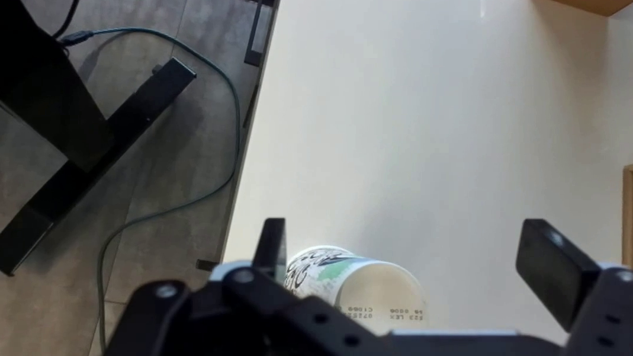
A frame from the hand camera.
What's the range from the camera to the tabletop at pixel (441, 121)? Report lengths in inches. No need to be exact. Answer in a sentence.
Measured from the camera, the tabletop at pixel (441, 121) is 16in away.
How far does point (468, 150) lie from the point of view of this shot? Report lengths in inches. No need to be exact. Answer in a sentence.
The z-distance from the camera to point (468, 150) is 16in.
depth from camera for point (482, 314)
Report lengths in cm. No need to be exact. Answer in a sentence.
Along the camera's viewing axis, point (482, 314) is 39cm out.
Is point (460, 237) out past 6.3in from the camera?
Yep.
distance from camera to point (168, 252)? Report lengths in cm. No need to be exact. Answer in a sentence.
Looking through the camera, point (168, 252) is about 114cm away.
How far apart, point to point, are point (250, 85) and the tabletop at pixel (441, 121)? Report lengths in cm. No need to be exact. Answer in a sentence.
The distance from point (250, 85) to the tabletop at pixel (441, 121) is 93cm.
